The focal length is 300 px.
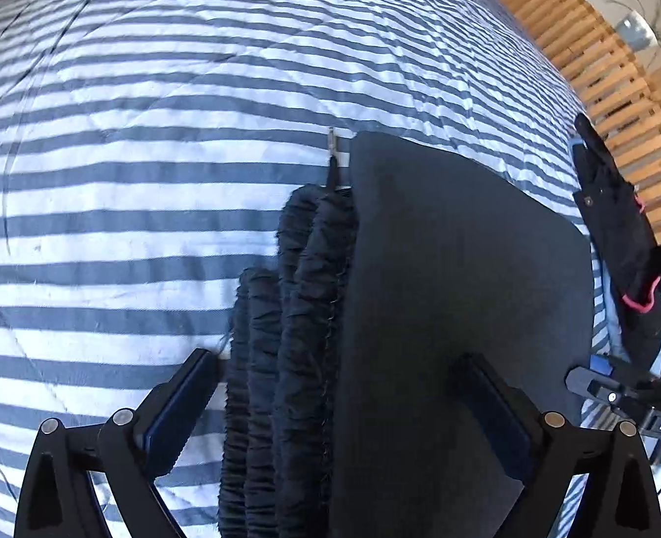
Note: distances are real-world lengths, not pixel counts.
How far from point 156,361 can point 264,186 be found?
9.8cm

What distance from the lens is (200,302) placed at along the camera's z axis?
12.4cm

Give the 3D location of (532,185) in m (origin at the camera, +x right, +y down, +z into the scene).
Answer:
(0.212, -0.086, 0.259)

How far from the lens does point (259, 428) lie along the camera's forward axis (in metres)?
0.11

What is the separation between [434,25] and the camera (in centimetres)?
28.4

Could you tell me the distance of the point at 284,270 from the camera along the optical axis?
12.1cm

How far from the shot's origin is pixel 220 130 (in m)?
0.14

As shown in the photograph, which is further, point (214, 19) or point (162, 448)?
point (214, 19)

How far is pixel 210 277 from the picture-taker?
0.13 meters

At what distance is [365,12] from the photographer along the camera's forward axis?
23.2 centimetres

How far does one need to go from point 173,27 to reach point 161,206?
15.2 centimetres

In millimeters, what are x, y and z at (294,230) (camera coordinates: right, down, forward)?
(-15, -16, 126)

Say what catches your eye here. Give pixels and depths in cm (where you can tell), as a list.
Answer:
- striped bed cover (117,151): 12.0 cm
- folded pants (462,274)

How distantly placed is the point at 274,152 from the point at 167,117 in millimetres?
66

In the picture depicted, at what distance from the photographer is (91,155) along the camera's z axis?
113mm

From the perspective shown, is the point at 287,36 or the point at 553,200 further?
the point at 553,200

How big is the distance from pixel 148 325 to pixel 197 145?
92mm
